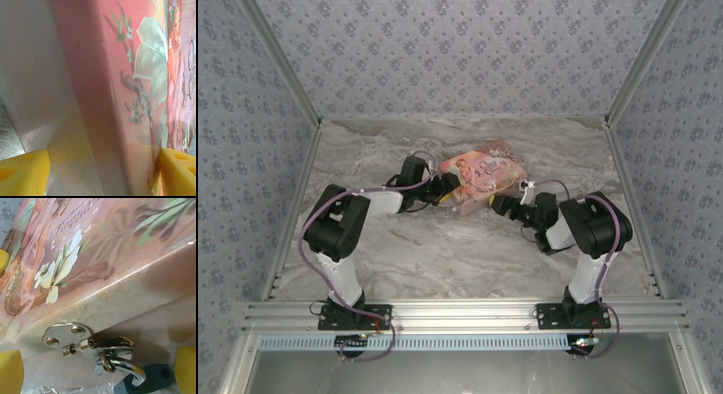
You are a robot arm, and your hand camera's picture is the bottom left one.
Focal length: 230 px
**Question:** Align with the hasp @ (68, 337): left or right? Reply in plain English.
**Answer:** For alignment with the hasp @ (68, 337), the direction of travel is left.

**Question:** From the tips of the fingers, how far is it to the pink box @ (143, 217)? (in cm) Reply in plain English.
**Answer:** The pink box @ (143, 217) sits 5.9 centimeters from the gripper's fingertips.

